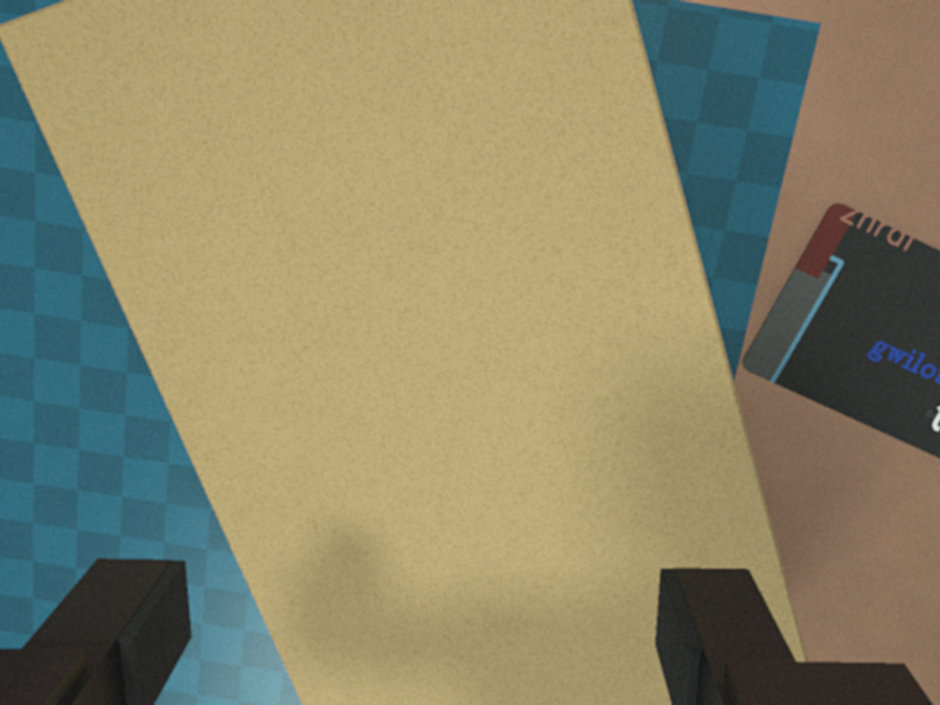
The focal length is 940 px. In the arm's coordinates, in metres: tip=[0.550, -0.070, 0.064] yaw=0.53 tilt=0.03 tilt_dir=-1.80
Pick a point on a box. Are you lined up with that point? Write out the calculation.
Box: pixel (417, 326)
Spot straight below the gripper: (459, 394)
Error right in the image ≈ -0.010 m
Error up in the image ≈ 0.016 m
Image right, in the arm's axes = (cos(yaw), sin(yaw)) = (cos(0.53), sin(0.53)) = (0.863, 0.506)
Image up, in the arm's axes = (-sin(yaw), cos(yaw)) = (-0.506, 0.863)
Move = error right × image right + error up × image up = -0.010 × (0.863, 0.506) + 0.016 × (-0.506, 0.863) = (-0.017, 0.009) m
Goal = tip + move = (0.550, -0.070) + (-0.017, 0.009) = (0.533, -0.061) m
Distance to move = √((-0.017)² + 0.009²) = 0.019 m
Lined up (within 0.02 m)? 0.019 < 0.02, so yes
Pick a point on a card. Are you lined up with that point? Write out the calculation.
Card: pixel (914, 342)
Spot straight below the gripper: (459, 394)
Error right in the image ≈ 0.129 m
Error up in the image ≈ 0.000 m
Image right, in the arm's axes = (cos(yaw), sin(yaw)) = (cos(0.53), sin(0.53)) = (0.863, 0.506)
Image up, in the arm's axes = (-sin(yaw), cos(yaw)) = (-0.506, 0.863)
Move = error right × image right + error up × image up = 0.129 × (0.863, 0.506) + 0.000 × (-0.506, 0.863) = (0.111, 0.065) m
Goal = tip + move = (0.550, -0.070) + (0.111, 0.065) = (0.661, -0.005) m
Distance to move = √(0.111² + 0.065²) = 0.129 m
Lined up (within 0.02 m)? 0.129 ≥ 0.02, so no
